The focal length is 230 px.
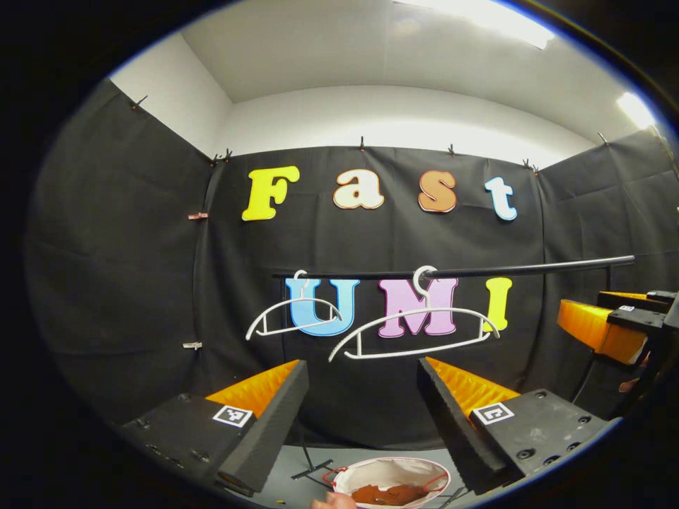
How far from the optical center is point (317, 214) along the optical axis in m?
1.043

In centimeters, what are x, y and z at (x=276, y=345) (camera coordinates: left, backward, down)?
(29.9, -94.4, 47.4)

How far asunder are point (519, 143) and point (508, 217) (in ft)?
2.476

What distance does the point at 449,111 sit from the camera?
1.144 m

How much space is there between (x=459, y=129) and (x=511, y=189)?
1.867 feet

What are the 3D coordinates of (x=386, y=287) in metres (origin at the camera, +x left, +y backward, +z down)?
(-0.198, -0.932, 0.159)

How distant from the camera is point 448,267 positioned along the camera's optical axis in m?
0.925

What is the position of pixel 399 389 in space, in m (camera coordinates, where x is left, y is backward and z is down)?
(-0.267, -0.852, 0.716)

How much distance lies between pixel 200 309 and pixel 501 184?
1743 millimetres

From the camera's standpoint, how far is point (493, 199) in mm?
943

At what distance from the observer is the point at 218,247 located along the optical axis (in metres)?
1.036

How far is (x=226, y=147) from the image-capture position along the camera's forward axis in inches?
47.27

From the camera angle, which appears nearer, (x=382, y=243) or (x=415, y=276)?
(x=415, y=276)

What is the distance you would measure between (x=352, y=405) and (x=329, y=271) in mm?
764

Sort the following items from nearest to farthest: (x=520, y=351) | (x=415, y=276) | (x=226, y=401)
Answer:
(x=226, y=401), (x=415, y=276), (x=520, y=351)

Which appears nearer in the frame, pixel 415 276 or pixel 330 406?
pixel 415 276

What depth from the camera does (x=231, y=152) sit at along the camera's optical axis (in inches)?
46.21

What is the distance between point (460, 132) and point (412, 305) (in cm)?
123.8

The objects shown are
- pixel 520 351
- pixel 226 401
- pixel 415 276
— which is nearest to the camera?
pixel 226 401

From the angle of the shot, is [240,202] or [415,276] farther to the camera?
[240,202]

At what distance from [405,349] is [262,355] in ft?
2.207

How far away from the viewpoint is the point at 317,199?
1.055m

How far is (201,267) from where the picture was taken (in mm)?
995
